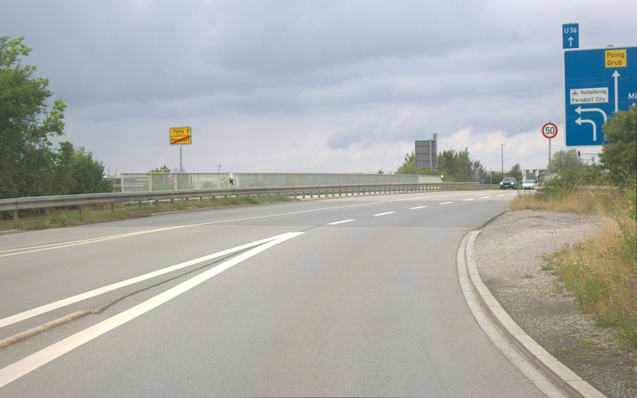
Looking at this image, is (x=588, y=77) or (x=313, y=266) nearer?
(x=313, y=266)

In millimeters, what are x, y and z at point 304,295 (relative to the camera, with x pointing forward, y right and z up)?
(14848, -159, -1304)

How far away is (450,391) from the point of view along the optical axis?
8281mm

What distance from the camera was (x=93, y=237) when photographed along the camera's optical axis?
27492 millimetres

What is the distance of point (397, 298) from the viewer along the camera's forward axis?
47.4 ft

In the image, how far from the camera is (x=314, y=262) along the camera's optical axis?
1965 cm

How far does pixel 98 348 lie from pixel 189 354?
0.93 meters

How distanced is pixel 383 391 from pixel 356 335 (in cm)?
303

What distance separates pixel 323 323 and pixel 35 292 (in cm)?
502

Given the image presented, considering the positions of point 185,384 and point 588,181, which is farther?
point 588,181

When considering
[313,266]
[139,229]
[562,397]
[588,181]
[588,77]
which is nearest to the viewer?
[562,397]

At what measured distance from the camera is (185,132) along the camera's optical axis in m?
42.3

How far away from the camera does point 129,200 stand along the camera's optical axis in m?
36.8

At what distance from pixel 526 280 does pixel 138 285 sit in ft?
18.1

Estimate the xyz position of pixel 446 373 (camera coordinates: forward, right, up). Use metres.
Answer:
(9.03, 1.03, -1.41)

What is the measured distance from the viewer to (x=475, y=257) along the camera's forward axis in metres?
20.5

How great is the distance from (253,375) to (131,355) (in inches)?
58.6

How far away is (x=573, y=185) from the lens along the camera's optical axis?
38.2 metres

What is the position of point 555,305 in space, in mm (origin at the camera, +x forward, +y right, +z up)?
(13012, 2739, -1255)

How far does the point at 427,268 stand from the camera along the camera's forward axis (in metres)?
18.7

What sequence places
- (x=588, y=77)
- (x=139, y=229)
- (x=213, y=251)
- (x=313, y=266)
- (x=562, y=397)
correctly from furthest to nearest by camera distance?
(x=588, y=77)
(x=139, y=229)
(x=213, y=251)
(x=313, y=266)
(x=562, y=397)

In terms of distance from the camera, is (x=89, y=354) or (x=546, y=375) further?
(x=89, y=354)

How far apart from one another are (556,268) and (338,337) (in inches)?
260
